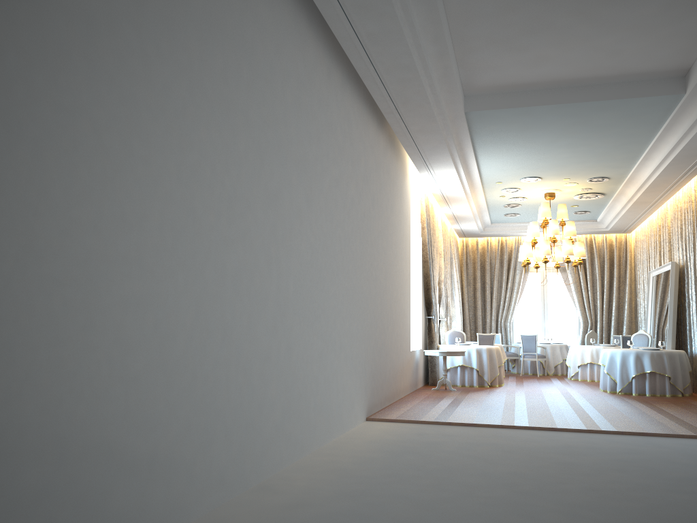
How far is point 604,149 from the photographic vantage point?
10509 mm

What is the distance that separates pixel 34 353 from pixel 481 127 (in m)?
8.11

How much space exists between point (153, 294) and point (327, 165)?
3.47 meters

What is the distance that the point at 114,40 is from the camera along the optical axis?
9.93 ft

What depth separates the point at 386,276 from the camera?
30.4 feet

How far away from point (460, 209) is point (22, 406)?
42.2 ft

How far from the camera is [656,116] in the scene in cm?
890

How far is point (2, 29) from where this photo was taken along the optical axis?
7.75 ft

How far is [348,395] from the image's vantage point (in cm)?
707

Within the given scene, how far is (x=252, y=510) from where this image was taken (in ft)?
12.9

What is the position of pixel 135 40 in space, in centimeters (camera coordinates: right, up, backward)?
(-113, 117, -319)

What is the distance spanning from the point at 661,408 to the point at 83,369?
901 centimetres

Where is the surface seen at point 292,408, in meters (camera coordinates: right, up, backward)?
(-0.49, -1.30, -5.32)

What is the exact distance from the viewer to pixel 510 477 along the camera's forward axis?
4918mm

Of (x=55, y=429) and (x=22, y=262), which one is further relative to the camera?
(x=55, y=429)

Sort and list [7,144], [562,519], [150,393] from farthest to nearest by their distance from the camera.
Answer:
[562,519], [150,393], [7,144]

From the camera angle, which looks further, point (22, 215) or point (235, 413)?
point (235, 413)

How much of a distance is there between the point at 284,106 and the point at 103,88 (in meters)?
2.45

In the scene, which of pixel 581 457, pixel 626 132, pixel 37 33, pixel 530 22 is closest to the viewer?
pixel 37 33

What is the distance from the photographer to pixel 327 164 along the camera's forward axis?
6456 mm

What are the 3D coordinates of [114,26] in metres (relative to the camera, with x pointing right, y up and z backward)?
(-1.18, 1.18, -3.03)

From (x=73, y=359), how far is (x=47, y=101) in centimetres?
113

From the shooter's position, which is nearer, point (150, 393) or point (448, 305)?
point (150, 393)
